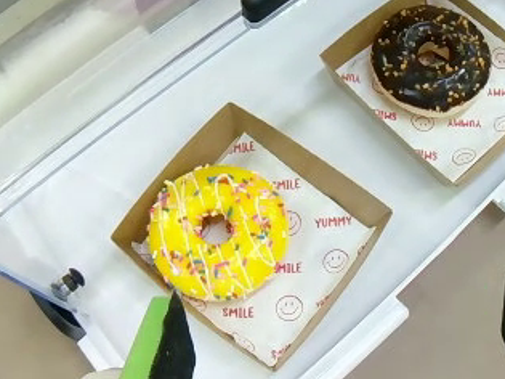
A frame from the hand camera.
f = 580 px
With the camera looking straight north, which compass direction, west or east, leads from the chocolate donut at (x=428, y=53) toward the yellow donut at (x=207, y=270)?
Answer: west
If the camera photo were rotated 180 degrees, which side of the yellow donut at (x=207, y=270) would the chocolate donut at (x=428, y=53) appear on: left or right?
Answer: left
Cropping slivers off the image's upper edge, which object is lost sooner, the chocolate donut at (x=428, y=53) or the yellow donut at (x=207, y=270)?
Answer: the chocolate donut
